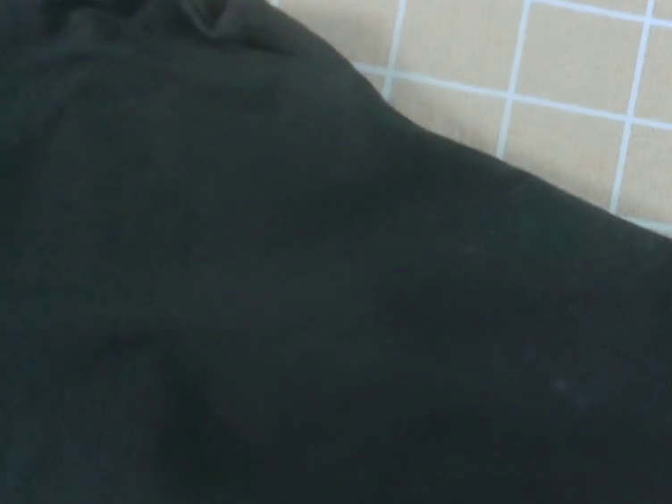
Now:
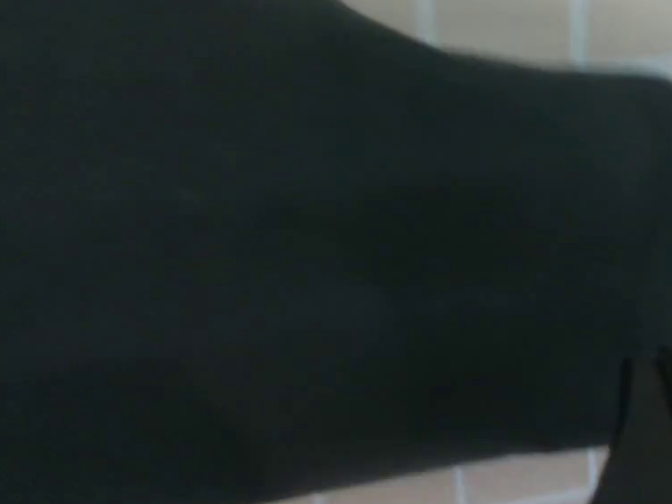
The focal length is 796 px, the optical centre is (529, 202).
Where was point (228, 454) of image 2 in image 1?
out of view
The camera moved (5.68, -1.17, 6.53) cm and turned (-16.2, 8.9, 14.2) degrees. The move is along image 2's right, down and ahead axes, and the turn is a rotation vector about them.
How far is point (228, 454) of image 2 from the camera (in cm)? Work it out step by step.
Match in image 1: out of view, so can't triangulate
Depth by eye ≈ 25.8 cm
